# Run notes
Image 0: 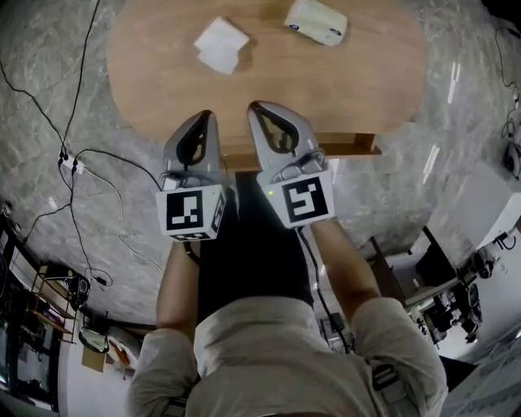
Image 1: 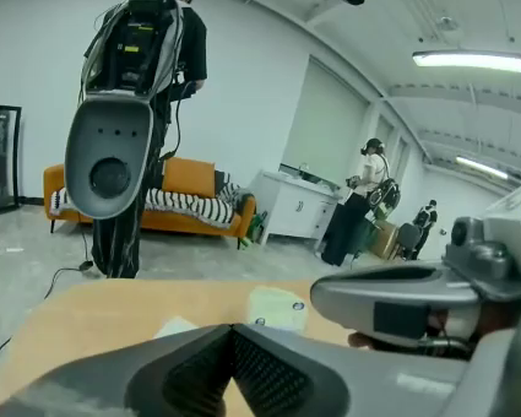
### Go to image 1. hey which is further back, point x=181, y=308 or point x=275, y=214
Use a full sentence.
Out of point x=181, y=308 and point x=275, y=214, the one further from the camera is point x=275, y=214.

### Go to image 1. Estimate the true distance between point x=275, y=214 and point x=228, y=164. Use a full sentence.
Measured in 3D, the distance from point x=275, y=214 to point x=228, y=164 is 0.76 m.

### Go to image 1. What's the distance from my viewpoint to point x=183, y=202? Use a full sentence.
The camera sees point x=183, y=202 at a depth of 1.34 m.

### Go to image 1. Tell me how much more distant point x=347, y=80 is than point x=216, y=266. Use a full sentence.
Compared with point x=216, y=266, point x=347, y=80 is farther from the lens by 1.10 m.

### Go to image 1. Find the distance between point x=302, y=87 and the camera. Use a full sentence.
The camera is separated from point x=302, y=87 by 2.25 m.

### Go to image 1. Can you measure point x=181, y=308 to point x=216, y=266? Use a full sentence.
The distance separating point x=181, y=308 and point x=216, y=266 is roughly 1.02 m.

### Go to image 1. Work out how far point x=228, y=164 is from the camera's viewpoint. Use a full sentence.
Point x=228, y=164 appears at a camera distance of 2.01 m.

